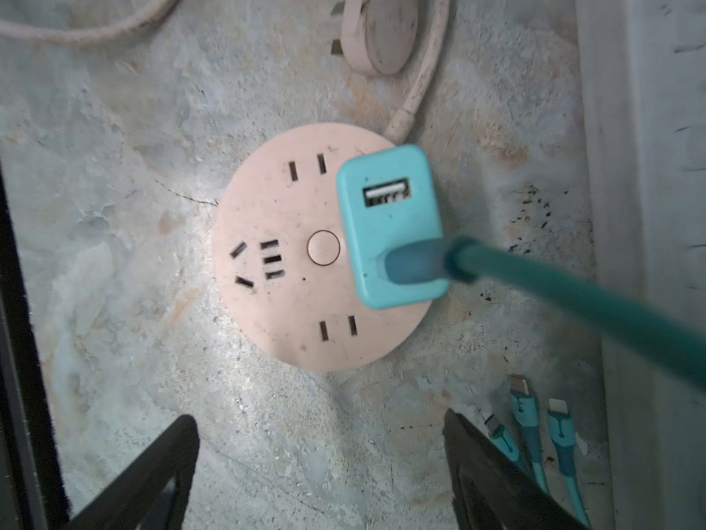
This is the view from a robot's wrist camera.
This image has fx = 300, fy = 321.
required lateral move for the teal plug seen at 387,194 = right
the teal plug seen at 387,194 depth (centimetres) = 8
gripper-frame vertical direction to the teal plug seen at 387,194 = up
